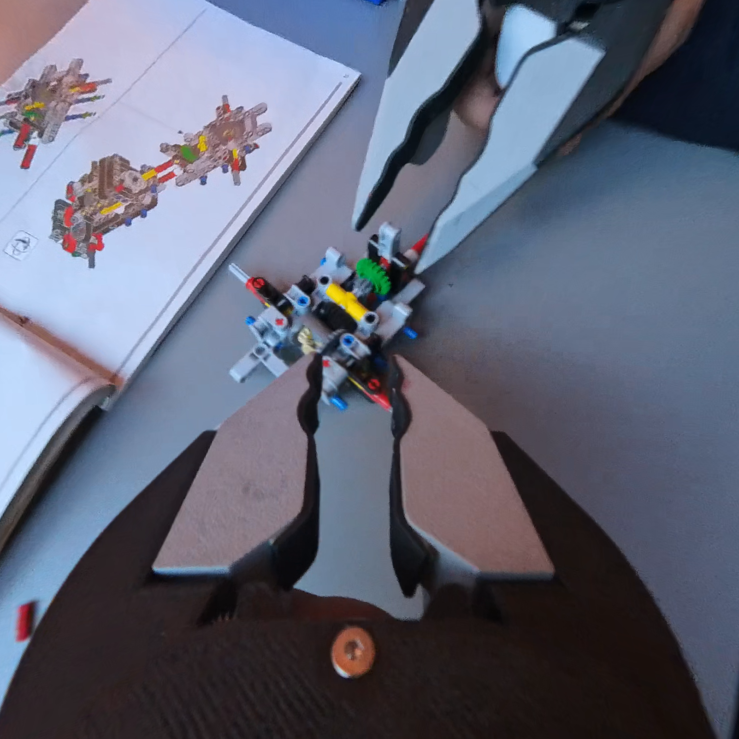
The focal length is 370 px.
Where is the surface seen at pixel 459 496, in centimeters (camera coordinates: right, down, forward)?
(1.8, 2.7, 7.6)

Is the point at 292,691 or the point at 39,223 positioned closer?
the point at 292,691

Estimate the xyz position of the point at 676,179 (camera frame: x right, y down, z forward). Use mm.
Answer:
(199, -122, 258)

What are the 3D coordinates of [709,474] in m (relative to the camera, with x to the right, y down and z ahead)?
(0.178, 0.056, 0.199)

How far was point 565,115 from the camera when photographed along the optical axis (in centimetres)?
15.7

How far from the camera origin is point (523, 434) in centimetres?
20.1

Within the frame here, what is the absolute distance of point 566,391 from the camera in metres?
0.210

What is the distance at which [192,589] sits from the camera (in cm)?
5.8

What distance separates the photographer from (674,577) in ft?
0.598

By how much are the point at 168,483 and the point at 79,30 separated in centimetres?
35.6

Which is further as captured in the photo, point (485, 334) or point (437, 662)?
point (485, 334)

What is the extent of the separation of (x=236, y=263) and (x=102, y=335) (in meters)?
0.084

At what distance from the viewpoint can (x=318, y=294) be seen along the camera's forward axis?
200 millimetres

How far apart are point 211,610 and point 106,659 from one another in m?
0.014

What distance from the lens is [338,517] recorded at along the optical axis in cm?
18.3

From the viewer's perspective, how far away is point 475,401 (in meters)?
0.205

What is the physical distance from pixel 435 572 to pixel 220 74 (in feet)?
1.076

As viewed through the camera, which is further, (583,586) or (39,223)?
(39,223)

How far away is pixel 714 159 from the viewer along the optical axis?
0.265 meters

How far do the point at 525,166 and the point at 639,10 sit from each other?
0.057 metres

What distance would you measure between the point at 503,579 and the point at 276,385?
7.7 cm
